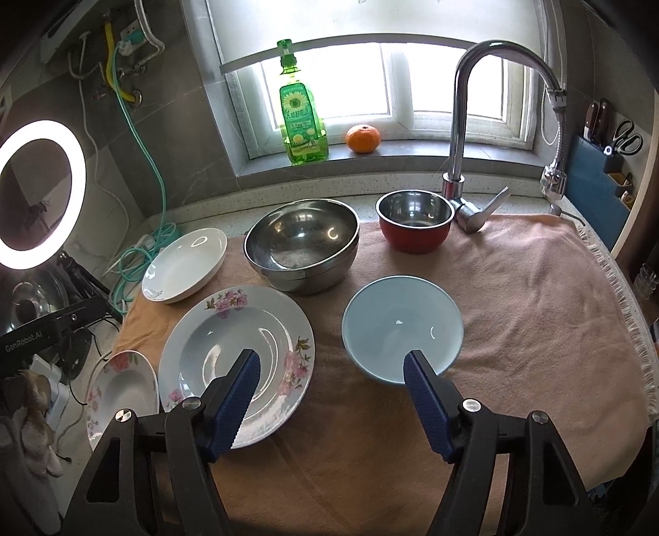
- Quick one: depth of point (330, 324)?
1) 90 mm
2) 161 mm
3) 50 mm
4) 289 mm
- 4)
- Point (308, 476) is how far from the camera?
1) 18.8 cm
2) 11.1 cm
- 1)
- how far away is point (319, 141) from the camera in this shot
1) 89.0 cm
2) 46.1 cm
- 2)
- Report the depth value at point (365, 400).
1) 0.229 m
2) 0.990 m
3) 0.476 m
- 1)
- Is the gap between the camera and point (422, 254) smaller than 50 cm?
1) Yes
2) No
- 1)
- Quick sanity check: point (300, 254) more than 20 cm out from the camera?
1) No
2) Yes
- 2)
